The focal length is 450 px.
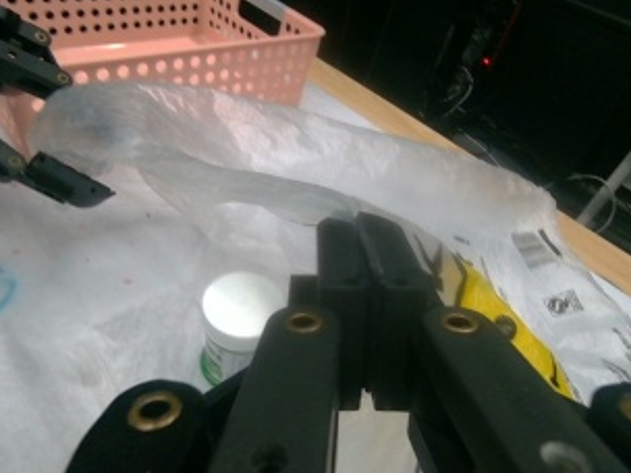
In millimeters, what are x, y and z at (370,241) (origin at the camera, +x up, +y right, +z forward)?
(-1, 12, 97)

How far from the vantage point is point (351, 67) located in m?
1.49

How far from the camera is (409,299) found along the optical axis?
7.9 cm

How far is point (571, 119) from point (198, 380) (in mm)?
1720

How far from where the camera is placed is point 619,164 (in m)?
1.44

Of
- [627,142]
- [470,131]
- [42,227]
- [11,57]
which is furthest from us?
[470,131]

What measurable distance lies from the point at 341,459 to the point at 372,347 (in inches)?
6.72

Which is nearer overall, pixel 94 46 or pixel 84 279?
pixel 84 279

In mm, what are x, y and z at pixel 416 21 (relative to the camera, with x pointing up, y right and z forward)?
(676, 317, 1414)

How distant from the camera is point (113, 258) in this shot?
293 mm

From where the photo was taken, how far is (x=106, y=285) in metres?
0.28

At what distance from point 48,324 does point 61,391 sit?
0.04 m

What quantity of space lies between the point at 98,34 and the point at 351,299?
0.53m

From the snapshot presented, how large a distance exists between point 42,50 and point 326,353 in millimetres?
249

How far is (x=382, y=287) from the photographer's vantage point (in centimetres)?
8.0

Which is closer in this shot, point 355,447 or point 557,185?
point 355,447

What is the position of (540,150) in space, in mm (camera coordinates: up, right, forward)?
(327, 857, 1703)

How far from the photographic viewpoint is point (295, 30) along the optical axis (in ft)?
1.52

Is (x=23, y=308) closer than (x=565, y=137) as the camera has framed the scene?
Yes

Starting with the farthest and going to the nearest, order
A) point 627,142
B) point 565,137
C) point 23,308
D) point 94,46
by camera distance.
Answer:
point 565,137 > point 627,142 > point 94,46 > point 23,308

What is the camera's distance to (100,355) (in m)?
0.24

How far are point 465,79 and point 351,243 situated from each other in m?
1.92

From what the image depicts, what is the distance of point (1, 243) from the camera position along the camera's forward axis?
28.4cm
